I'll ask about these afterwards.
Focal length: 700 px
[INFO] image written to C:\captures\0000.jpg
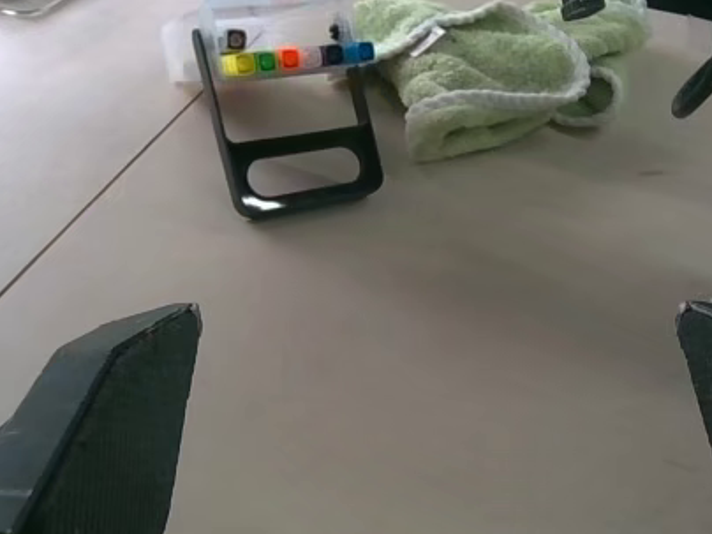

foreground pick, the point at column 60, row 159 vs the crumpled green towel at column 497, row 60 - The point at column 60, row 159
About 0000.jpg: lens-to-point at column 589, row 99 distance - 445 mm
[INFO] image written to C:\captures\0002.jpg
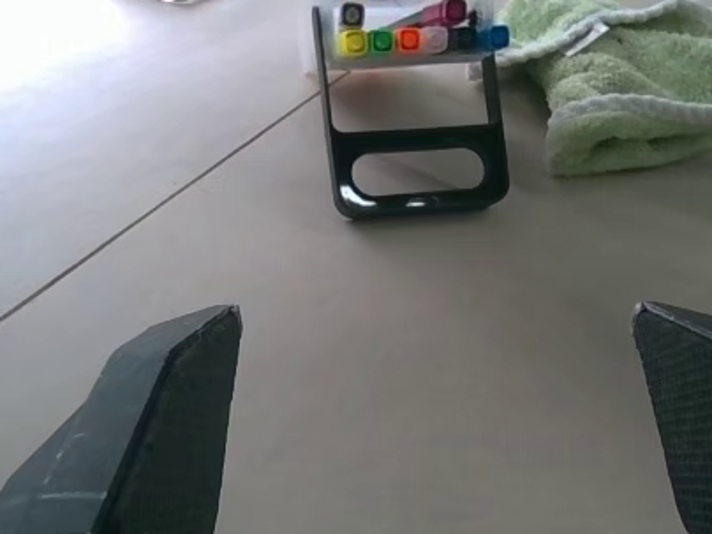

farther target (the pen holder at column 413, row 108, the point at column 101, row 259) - The pen holder at column 413, row 108
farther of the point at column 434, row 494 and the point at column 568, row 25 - The point at column 568, row 25
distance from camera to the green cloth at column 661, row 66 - 346 mm
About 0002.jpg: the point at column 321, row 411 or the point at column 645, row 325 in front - The point at column 645, row 325
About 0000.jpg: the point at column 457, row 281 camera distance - 318 mm
